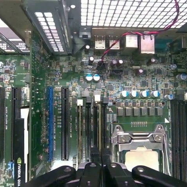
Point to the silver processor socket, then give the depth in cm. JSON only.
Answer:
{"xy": [139, 142], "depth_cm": 19.6}

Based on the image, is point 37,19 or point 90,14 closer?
point 37,19

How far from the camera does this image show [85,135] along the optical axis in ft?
0.64

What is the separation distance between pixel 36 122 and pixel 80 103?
5.8 centimetres

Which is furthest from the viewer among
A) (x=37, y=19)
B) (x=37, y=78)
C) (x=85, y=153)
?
(x=85, y=153)

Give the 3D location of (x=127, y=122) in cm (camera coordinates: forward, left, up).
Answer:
(20.2, -4.5, -3.9)

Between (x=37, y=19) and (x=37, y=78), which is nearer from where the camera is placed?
(x=37, y=19)

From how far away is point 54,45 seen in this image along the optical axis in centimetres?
16.8

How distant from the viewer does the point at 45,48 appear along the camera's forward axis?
0.17 m

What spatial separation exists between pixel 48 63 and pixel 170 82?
162 millimetres

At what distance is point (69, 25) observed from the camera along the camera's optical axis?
0.537 feet

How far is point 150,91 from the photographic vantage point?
0.21m

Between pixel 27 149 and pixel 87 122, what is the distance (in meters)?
0.09

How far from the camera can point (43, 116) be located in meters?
0.16

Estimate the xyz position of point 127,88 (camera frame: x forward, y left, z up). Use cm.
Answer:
(20.5, -4.5, 0.6)

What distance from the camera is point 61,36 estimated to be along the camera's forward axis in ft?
0.48

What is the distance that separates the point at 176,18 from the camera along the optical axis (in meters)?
0.11

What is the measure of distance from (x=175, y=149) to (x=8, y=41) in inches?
9.36
